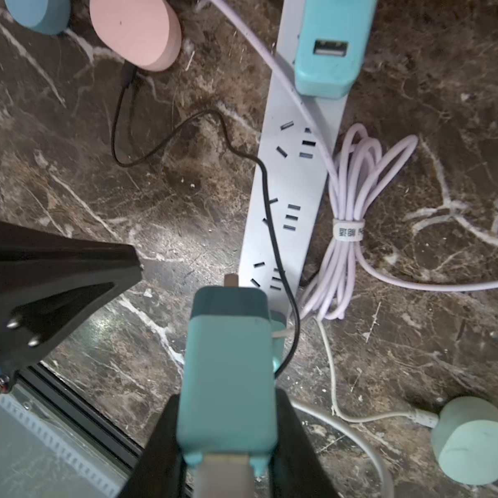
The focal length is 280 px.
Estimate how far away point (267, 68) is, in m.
0.183
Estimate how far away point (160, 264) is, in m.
0.254
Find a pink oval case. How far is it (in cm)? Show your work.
Location: (135, 32)
Edge pixels: (98, 36), (182, 36)
Size in pixels = 182 - 98 = 84 px
Actual size ≈ 5.5 cm
Depth = focal length · actual size / size in pixels = 280 · 5.5 / 84 = 18.3 cm
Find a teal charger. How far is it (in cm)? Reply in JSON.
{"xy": [228, 366], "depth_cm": 7.8}
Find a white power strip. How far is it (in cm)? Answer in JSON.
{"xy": [293, 181], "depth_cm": 17.3}
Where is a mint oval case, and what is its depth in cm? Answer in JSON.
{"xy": [474, 440], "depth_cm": 19.5}
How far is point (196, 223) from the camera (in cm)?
23.1
